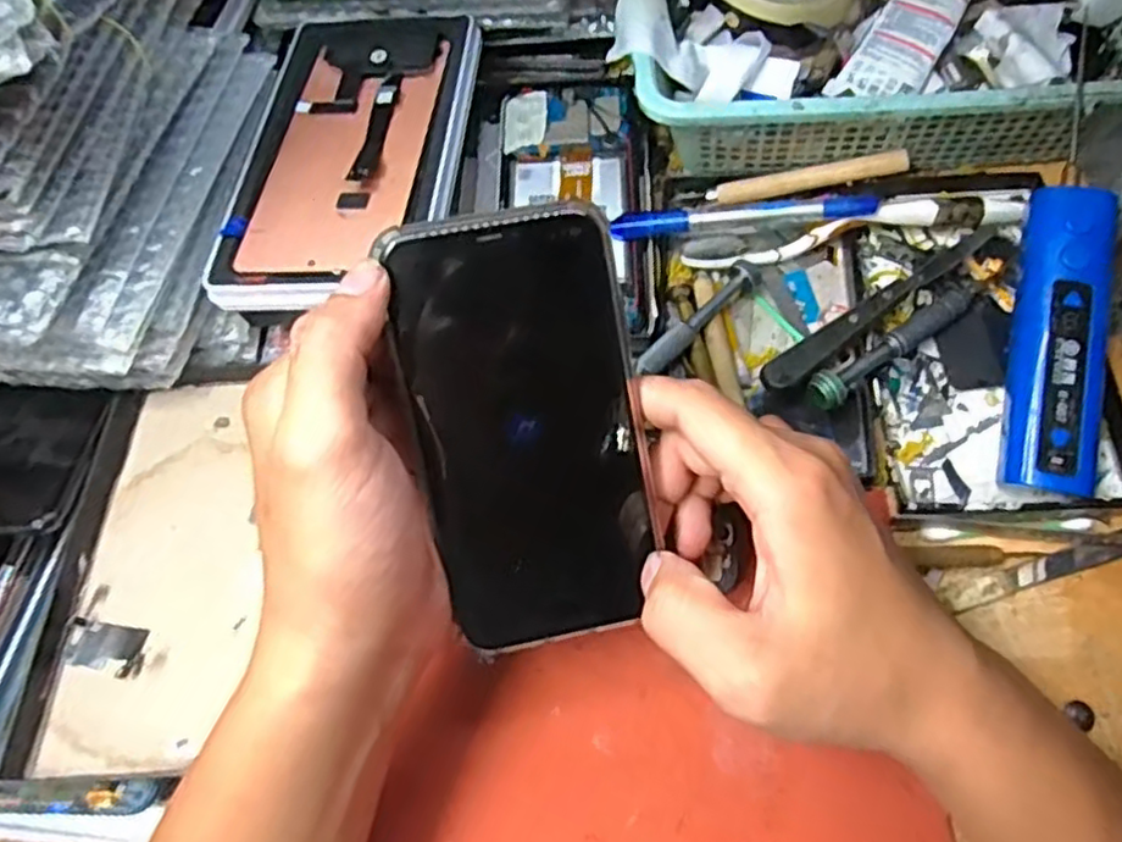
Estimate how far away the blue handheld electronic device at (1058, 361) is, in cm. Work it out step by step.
Edge pixels: (1070, 186), (1047, 492)
Real size parallel to the image plane ≈ 13.0 cm
Apparent size = √((1070 − 1047)² + (492 − 186)²) = 307 px
Focal length ≈ 790 px
Depth = focal length × real size / apparent size = 790 × 13.0 / 307 = 33.5 cm
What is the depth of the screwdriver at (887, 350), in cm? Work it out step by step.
Edge pixels: (810, 401), (981, 292)
Real size parallel to the image plane ≈ 9.6 cm
Apparent size = √((981 − 810)² + (401 − 292)²) = 203 px
Depth = focal length × real size / apparent size = 790 × 9.6 / 203 = 37.4 cm
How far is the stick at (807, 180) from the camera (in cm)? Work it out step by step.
Edge pixels: (705, 199), (910, 159)
Real size parallel to the image plane ≈ 11.3 cm
Apparent size = √((910 − 705)² + (199 − 159)²) = 209 px
Depth = focal length × real size / apparent size = 790 × 11.3 / 209 = 42.7 cm
